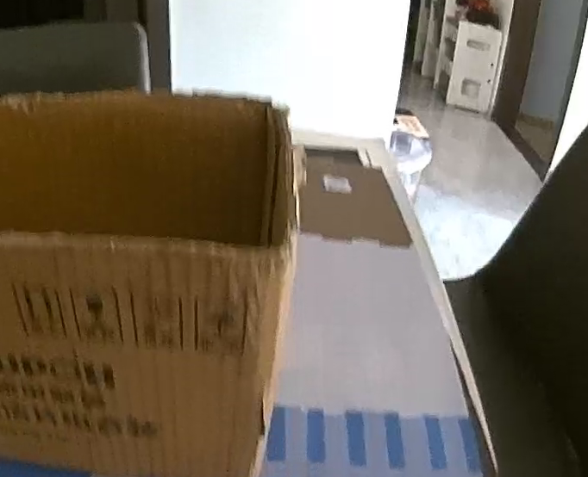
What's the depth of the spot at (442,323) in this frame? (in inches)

15.0 inches or so.

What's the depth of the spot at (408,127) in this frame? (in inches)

84.6 inches or so.

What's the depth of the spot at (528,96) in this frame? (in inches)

128.6 inches or so.

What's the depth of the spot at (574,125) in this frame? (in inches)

90.9 inches or so.

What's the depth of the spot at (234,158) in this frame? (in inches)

11.6 inches or so.

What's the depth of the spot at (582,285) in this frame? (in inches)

24.3 inches or so.

